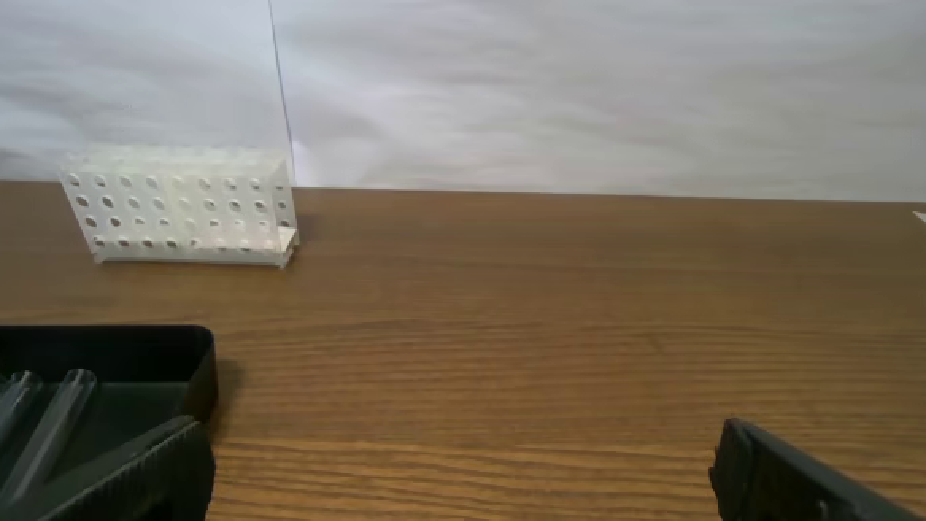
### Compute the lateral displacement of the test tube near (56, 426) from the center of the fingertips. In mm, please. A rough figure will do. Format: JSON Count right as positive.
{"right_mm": -249}

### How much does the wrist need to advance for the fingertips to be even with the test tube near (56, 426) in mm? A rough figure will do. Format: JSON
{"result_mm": 159}

